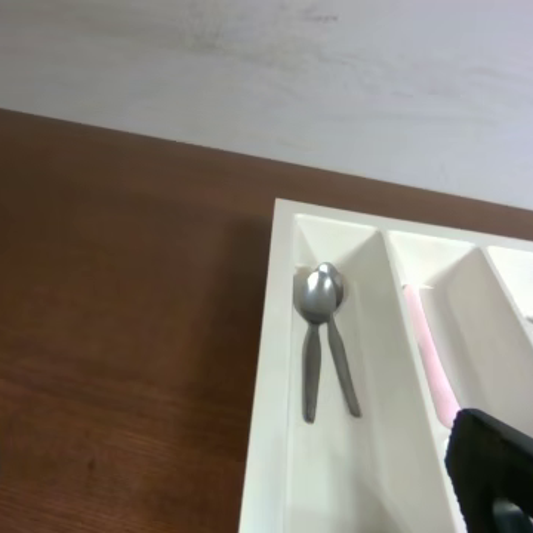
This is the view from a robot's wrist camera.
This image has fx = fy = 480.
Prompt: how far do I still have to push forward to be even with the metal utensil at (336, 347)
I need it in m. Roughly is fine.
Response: 0.22 meters

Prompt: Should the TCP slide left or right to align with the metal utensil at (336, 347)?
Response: right

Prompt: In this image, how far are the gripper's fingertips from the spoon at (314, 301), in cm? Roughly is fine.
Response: 29 centimeters

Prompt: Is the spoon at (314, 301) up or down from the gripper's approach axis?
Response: down

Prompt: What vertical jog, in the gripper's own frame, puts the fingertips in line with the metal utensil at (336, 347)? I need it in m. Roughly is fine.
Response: 0.13 meters down

